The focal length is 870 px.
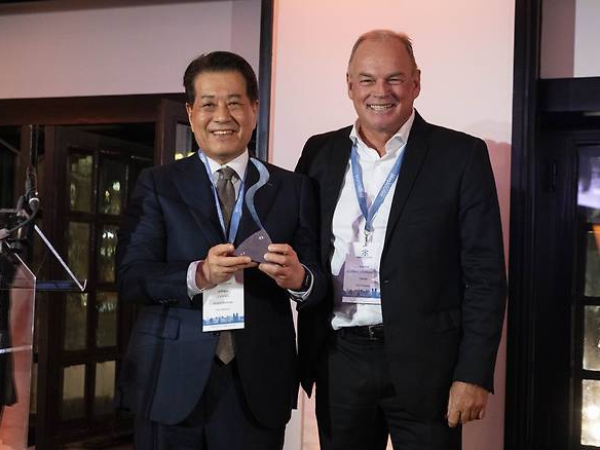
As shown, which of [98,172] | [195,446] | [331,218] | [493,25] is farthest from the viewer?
[98,172]

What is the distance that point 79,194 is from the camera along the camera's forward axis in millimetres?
5323

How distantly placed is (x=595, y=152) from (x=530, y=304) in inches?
31.7

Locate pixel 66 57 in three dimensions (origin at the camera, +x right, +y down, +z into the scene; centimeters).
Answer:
(-130, -94, 486)

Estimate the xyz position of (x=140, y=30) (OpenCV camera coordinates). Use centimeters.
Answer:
(-86, -105, 471)

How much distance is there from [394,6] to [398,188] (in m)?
1.55

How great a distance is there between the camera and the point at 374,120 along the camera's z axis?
7.84 ft

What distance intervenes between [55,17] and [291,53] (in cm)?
175

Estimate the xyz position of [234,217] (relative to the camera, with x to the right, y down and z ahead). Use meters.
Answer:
(-0.16, -0.02, 2.11)

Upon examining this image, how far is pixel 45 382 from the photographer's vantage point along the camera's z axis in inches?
200

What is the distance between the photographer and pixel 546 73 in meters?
3.69

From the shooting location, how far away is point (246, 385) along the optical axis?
204 cm

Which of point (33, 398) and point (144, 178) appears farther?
point (33, 398)

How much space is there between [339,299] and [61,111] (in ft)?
9.86

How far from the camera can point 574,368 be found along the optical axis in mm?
3776

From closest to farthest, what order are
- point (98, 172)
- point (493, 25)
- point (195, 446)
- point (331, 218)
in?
point (195, 446) < point (331, 218) < point (493, 25) < point (98, 172)

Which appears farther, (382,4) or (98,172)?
(98,172)

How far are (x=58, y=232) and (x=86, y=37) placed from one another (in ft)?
3.73

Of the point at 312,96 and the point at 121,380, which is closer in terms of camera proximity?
the point at 121,380

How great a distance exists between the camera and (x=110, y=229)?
5558 millimetres

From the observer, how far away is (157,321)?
2.11 meters

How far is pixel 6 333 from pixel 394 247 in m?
1.01

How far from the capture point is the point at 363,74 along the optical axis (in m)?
2.42
